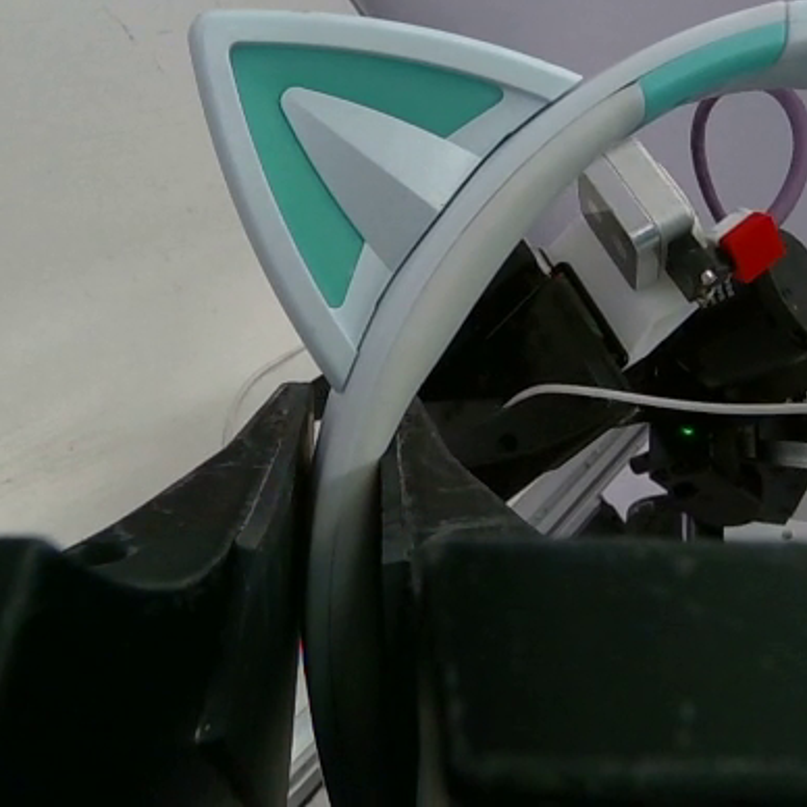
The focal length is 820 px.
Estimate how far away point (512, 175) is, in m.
0.108
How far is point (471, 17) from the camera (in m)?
0.823
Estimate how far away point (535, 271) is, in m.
0.320
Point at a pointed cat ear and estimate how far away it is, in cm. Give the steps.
Location: (354, 152)
Endpoints: (191, 31), (435, 216)
Size in pixels = √((435 - 191)² + (216 - 31)²) = 306 px
Actual size ≈ 4.0 cm
Distance = focal length · actual size / size in pixels = 820 · 4.0 / 306 = 10.7 cm
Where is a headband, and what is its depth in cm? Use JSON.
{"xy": [645, 69], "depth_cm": 10.9}
